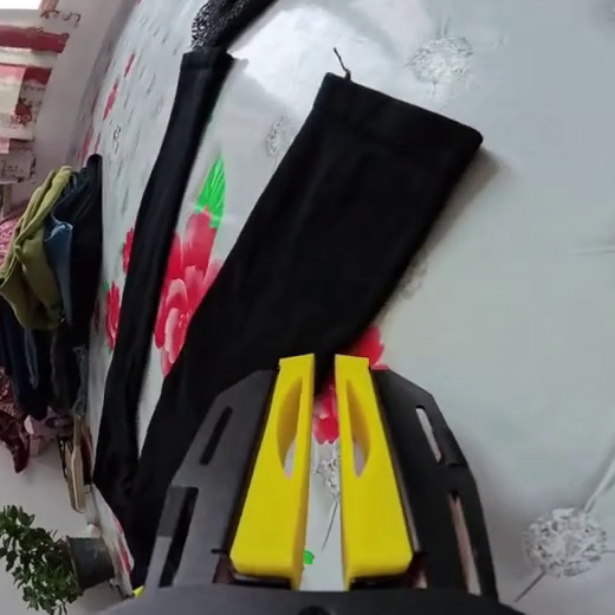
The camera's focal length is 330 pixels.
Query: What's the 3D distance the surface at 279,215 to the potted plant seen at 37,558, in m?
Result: 1.474 metres
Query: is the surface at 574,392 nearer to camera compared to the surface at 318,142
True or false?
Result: true
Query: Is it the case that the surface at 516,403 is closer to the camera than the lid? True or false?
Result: I can't spot any lid.
